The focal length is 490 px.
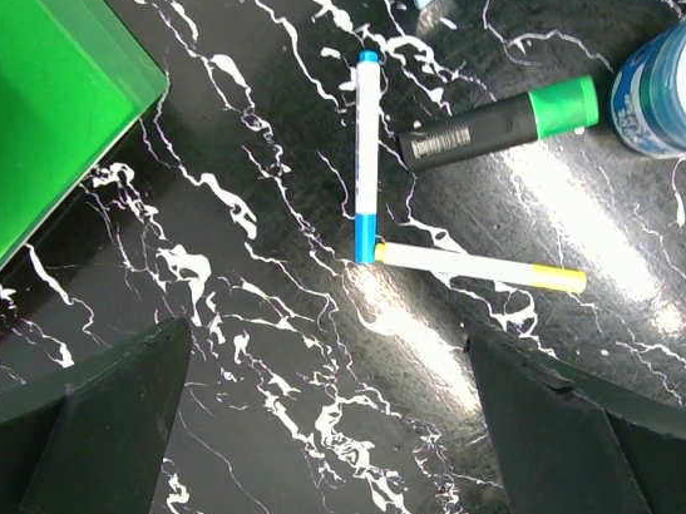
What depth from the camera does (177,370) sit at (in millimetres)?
137

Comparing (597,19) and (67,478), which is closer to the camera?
(67,478)

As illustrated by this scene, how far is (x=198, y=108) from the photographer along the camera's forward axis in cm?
31.1

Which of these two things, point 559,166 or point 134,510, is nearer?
point 134,510

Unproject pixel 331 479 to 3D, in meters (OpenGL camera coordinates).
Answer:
(-0.008, -0.155, -0.337)

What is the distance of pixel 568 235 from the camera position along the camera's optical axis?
0.287 m

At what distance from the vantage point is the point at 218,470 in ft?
1.148

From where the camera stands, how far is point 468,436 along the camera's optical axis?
0.316 metres

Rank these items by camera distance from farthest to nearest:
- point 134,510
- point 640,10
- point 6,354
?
point 6,354
point 640,10
point 134,510

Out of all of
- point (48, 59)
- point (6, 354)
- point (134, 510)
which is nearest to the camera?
point (134, 510)

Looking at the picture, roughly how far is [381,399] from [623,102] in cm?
22.1

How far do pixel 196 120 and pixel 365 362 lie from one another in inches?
7.50

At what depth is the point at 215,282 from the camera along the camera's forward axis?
32.7 centimetres

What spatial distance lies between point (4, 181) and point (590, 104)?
1.221 feet

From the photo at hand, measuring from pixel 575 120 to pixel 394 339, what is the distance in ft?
0.536

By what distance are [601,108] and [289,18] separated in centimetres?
18.7

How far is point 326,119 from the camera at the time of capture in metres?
0.299

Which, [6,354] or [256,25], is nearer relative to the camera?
[256,25]

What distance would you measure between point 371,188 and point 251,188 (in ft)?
0.257

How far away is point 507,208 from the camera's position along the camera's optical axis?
0.952ft

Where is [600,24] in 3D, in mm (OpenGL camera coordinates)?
(140, 127, -268)

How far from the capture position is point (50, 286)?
349 millimetres

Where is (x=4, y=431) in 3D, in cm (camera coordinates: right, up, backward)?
(-4.6, -2.4, -6.5)
